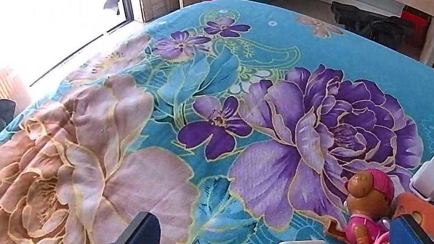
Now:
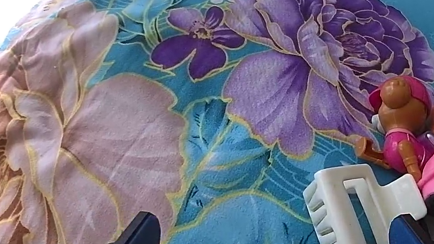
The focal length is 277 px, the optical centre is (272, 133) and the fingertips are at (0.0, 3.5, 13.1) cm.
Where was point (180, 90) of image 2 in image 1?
[197, 167]
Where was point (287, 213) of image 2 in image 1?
out of view
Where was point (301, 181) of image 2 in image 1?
out of view
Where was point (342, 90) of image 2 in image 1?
[324, 177]
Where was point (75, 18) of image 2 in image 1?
[119, 89]
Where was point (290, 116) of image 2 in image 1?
[276, 197]
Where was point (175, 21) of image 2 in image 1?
[198, 108]
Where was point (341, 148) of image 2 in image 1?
[312, 225]
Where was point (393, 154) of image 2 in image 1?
[351, 234]
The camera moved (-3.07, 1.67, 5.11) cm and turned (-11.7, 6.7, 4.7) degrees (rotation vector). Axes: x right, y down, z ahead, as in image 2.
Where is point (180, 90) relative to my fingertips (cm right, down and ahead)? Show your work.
Same point in image 1: (197, 167)
Lens distortion: too large to triangulate
Depth by eye ≈ 16.8 cm
Right of the camera ≈ -5.9 cm
Down from the camera ≈ -2.8 cm
Offset = (right, down, depth) - fingertips = (-5.9, -2.8, 16.8) - (0.0, 3.5, 13.1) = (-5.9, -6.3, 3.7) cm
If I closed now, would that point be between the fingertips? no
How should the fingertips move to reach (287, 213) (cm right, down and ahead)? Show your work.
Same point in image 1: out of view, so can't triangulate
Depth by eye ≈ 13.7 cm
Right of the camera = (x - centre x) × depth / focal length = (287 - 272) × 13.7 / 277 = 0.7 cm
Down from the camera = (y - centre y) × depth / focal length = (213 - 133) × 13.7 / 277 = 4.0 cm
Offset = (right, down, depth) - fingertips = (0.7, 4.0, 13.7) - (0.0, 3.5, 13.1) = (0.7, 0.5, 0.6) cm
If I closed now, would that point be between the fingertips? yes
